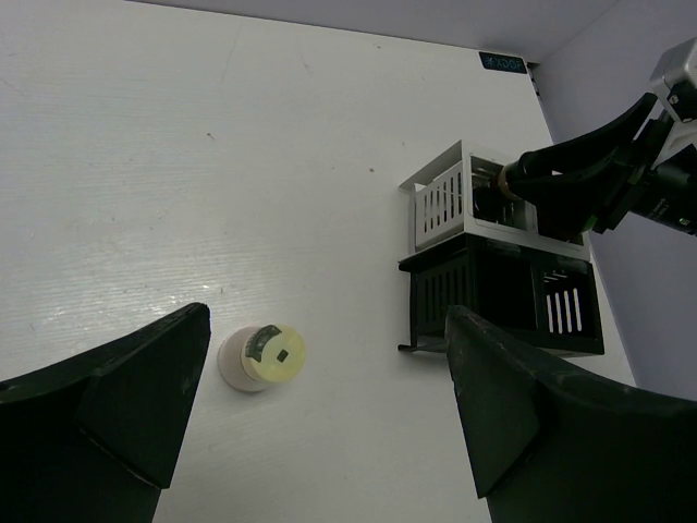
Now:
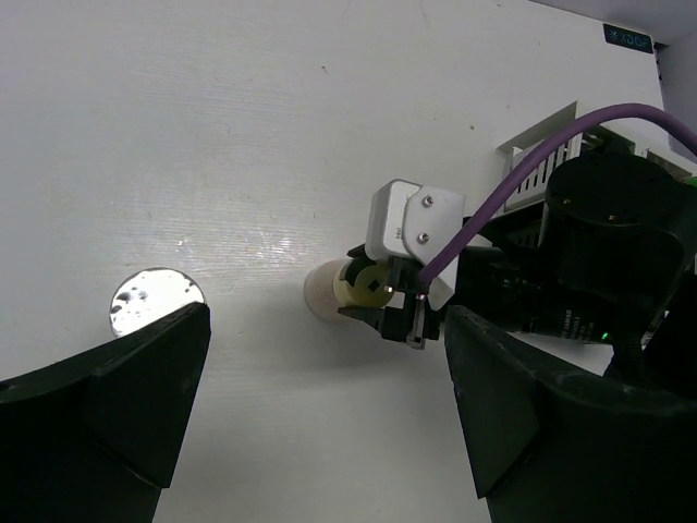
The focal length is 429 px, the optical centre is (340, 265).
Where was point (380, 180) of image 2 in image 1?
[286, 240]
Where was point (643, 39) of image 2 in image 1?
[516, 62]
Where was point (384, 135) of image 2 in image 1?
[284, 193]
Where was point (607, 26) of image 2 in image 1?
[482, 54]
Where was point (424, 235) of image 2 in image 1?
moved
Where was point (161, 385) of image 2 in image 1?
on the gripper
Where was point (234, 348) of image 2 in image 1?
hidden
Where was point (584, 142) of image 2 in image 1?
[475, 175]
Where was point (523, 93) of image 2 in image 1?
[416, 128]
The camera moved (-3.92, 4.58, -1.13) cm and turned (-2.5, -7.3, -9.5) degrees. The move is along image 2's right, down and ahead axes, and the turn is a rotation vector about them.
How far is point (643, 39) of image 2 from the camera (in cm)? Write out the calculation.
Same point in image 1: (516, 62)
Lens distortion: small
With the camera's turn undone = (516, 62) rotated by (2.5, 7.3, 9.5) degrees = (625, 63)
Disparity in y = 63 - 39 = 24 px
Pixels from centre = 63 - 265 = -202 px
Depth = (focal length · move down - pixels from centre · move ahead) / disparity = (429 · 4.58 - (-202) · (-1.13)) / 24 = (1964.82 - 228.26) / 24 = 1736.56 / 24 = 72.4 cm
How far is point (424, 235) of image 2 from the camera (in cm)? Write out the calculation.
Same point in image 1: it moved, so can't triangulate
Depth ≈ 22.2 cm
